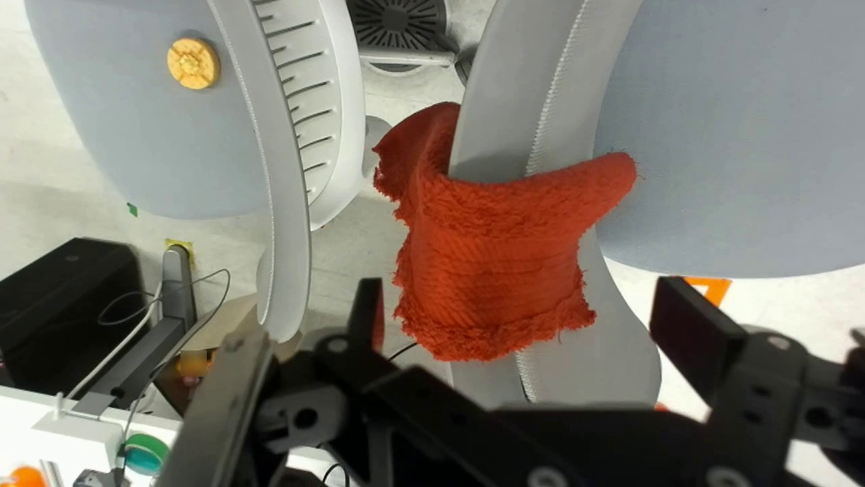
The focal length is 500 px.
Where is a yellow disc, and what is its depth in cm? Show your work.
Position in the image: (193, 59)
Edges: (167, 63), (219, 63)
Size in the image = 219 − 167 = 52 px
Actual size ≈ 7.5 cm
Distance from the camera = focal length × actual size ÷ size in the image = 500 × 7.5 ÷ 52 = 72.1 cm
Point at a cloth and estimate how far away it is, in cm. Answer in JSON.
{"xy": [488, 278], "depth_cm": 25.2}
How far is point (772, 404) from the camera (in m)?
0.089
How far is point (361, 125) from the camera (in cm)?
73.1
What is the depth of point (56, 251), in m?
1.419
